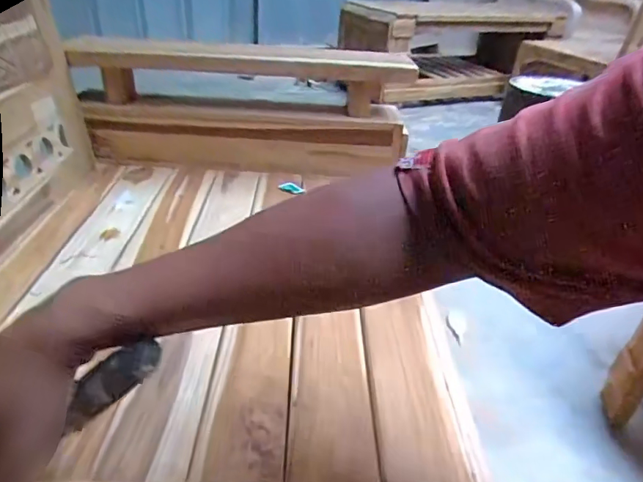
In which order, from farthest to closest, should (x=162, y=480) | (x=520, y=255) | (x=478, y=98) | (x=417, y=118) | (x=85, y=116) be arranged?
(x=478, y=98), (x=417, y=118), (x=85, y=116), (x=162, y=480), (x=520, y=255)

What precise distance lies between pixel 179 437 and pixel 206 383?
47mm

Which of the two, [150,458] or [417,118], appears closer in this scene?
[150,458]

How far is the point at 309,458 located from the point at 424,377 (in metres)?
0.131

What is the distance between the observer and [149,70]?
71.8 centimetres

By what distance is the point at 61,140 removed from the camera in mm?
660

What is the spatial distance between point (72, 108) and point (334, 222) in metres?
0.599

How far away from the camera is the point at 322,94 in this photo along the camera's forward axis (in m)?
0.781

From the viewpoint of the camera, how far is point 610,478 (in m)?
0.717

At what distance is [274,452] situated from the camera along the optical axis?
0.364 metres

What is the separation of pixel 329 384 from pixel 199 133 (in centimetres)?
49.2

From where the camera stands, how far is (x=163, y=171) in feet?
2.546

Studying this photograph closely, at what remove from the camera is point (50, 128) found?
0.643 m

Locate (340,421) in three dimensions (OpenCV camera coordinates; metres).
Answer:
(0.017, 0.160, 0.408)

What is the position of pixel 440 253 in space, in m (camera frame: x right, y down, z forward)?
(0.070, 0.007, 0.271)

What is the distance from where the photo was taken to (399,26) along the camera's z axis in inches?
85.24

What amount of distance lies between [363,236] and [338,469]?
20.7 cm

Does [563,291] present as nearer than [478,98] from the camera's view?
Yes

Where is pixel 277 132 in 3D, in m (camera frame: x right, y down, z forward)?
(-0.072, -0.178, 0.758)

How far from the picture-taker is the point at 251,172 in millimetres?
792

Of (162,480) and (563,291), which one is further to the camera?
(162,480)

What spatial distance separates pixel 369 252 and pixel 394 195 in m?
0.037

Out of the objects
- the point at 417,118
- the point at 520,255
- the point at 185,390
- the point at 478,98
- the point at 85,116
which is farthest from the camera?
the point at 478,98
